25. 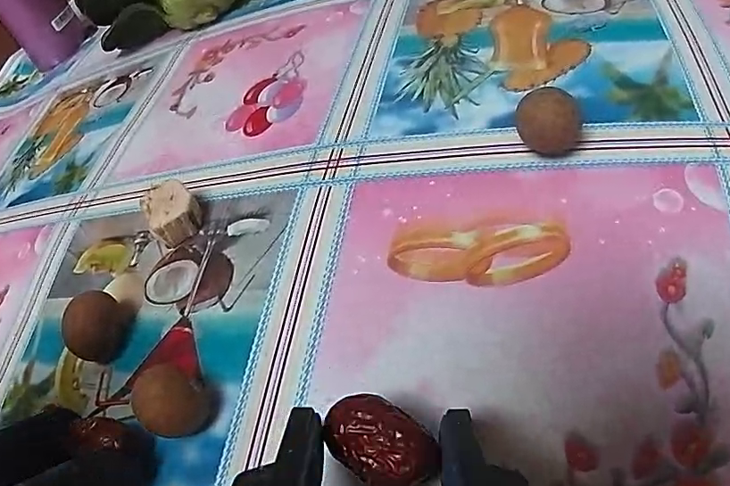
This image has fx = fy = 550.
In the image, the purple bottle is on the left.
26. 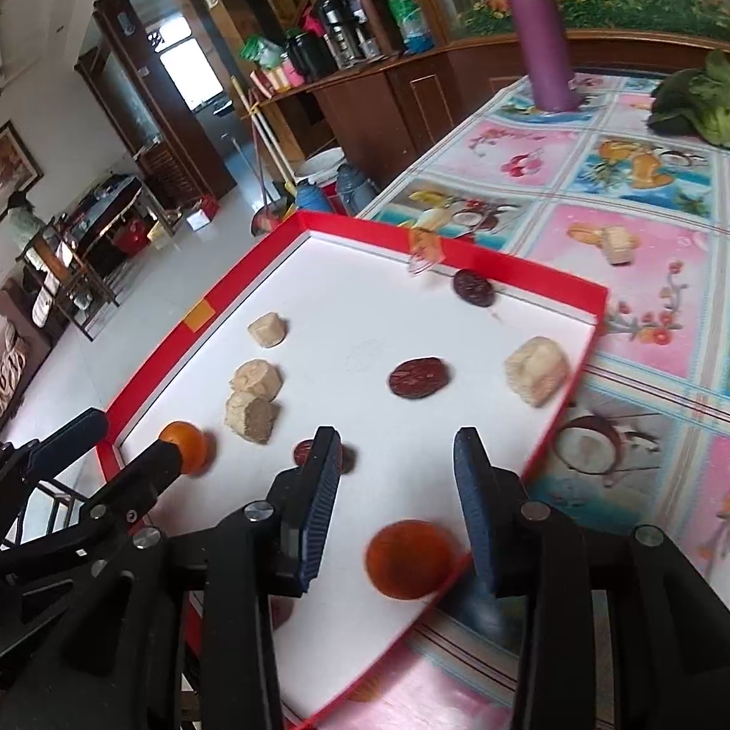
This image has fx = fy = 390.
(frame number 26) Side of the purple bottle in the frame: right.
